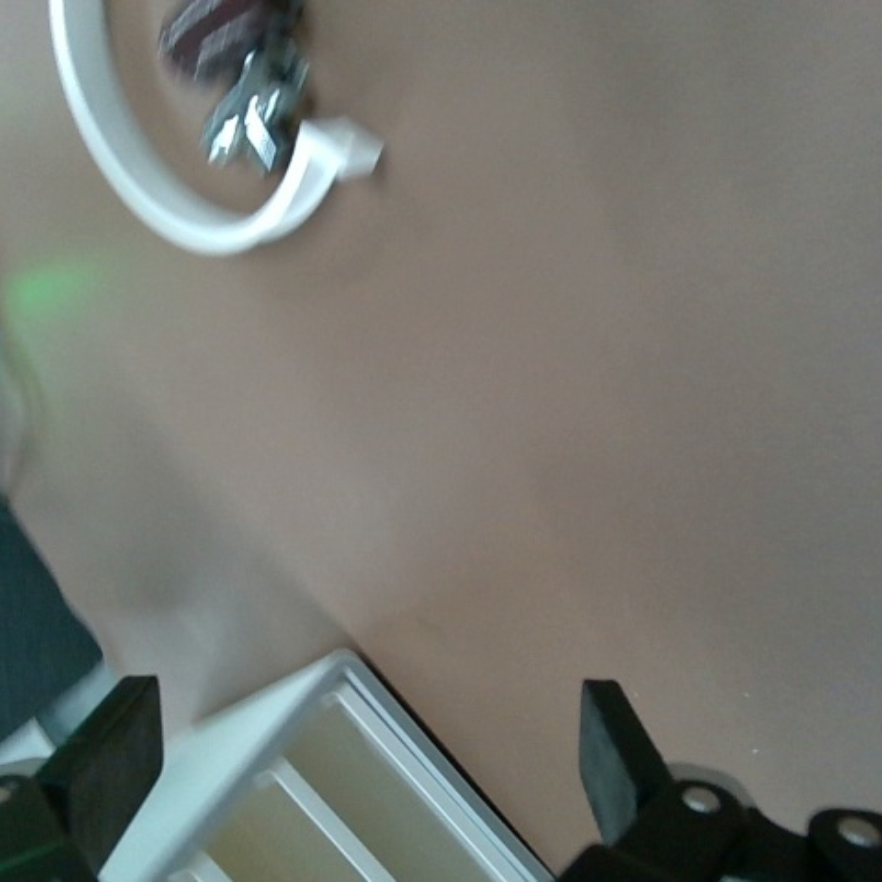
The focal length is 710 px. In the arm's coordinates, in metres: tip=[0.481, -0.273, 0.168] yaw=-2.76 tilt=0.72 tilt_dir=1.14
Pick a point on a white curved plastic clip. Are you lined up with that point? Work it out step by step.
White curved plastic clip: pixel (333, 147)
Where the gripper would land if it went straight down: (622, 403)
Gap right in the image ~ -0.123 m
Gap up in the image ~ 0.091 m
Image right, in the arm's axes = (cos(yaw), sin(yaw)) = (cos(-2.76), sin(-2.76)) = (-0.928, -0.372)
Image up, in the arm's axes = (-sin(yaw), cos(yaw)) = (0.372, -0.928)
Move = gap right * image right + gap up * image up = -0.123 * (-0.928, -0.372) + 0.091 * (0.372, -0.928) = (0.148, -0.039) m
Goal = tip + move = (0.481, -0.273) + (0.148, -0.039) = (0.629, -0.312) m
Length of the move = sqrt(0.148**2 + (-0.039)**2) = 0.153 m
Lined up (within 0.02 m)? 0.153 >= 0.02, so no
